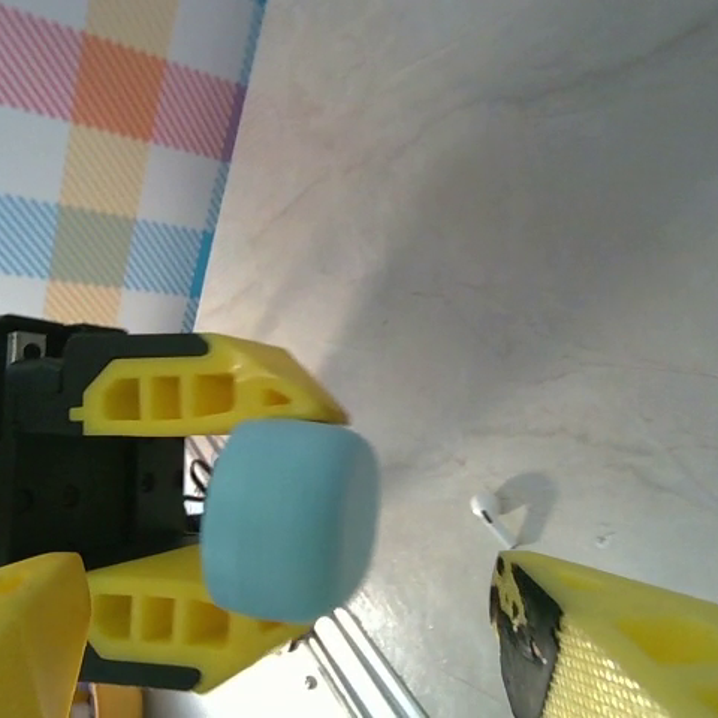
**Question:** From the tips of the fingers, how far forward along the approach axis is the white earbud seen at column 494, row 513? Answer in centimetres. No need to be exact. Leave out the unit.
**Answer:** 18

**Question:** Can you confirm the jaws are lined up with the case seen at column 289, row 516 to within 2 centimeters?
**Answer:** yep

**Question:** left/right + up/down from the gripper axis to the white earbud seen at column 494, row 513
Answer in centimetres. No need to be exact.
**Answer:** right: 11 / down: 14

